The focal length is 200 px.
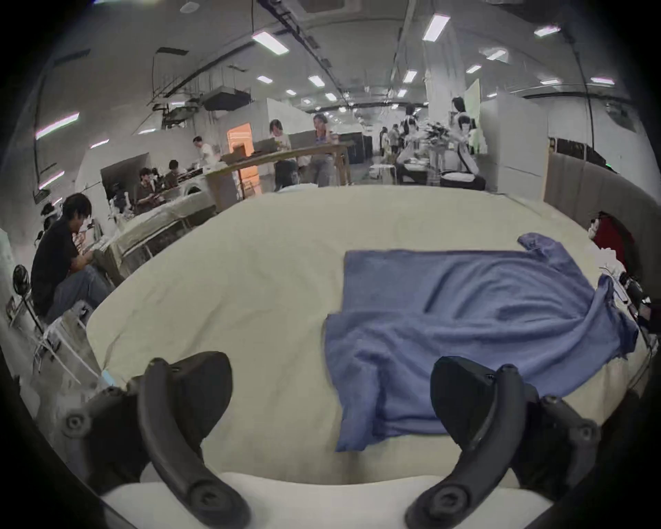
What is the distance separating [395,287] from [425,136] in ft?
11.973

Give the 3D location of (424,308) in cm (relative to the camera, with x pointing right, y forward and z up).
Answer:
(13.0, 25.0, -6.0)

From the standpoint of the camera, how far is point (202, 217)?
172.4 centimetres

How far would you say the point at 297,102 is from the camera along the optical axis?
6609 mm

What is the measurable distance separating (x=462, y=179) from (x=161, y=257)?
3.238 metres

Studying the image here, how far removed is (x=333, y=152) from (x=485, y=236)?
63.26 inches

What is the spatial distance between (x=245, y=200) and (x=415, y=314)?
1173mm

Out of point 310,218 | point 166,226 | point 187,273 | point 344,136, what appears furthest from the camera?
point 344,136

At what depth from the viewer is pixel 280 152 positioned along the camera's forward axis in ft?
5.472

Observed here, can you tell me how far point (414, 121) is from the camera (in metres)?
2.629

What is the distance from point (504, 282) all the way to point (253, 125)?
778.1 cm

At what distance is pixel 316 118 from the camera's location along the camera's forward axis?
80.86 inches

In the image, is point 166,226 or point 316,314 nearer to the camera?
point 316,314

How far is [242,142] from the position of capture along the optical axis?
19.774 ft

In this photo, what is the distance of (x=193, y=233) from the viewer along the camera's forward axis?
728 mm

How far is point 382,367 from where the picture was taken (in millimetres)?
186

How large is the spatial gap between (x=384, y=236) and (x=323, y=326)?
0.948 feet

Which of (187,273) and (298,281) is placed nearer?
(298,281)

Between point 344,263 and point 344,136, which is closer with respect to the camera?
point 344,263

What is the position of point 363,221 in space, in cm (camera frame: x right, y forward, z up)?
(9.3, 55.0, 12.5)

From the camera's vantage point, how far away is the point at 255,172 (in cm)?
679.4

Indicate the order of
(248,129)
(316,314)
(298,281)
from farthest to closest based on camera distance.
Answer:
(248,129) > (298,281) > (316,314)

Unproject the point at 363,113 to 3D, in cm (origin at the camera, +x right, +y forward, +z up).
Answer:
(132.9, 655.1, 632.4)
